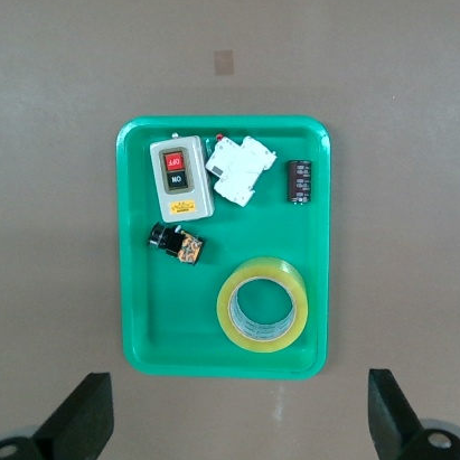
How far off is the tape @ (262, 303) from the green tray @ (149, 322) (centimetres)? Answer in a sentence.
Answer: The vector from the green tray @ (149, 322) to the tape @ (262, 303) has a length of 15.7 cm.
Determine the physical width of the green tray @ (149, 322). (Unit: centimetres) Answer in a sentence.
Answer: The true width of the green tray @ (149, 322) is 26.4 cm.
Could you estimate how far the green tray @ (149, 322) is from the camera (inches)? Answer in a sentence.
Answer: The green tray @ (149, 322) appears at a camera distance of 23.1 in.
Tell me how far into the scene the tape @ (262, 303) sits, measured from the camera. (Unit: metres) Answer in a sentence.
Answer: The tape @ (262, 303) is at a depth of 0.575 m.
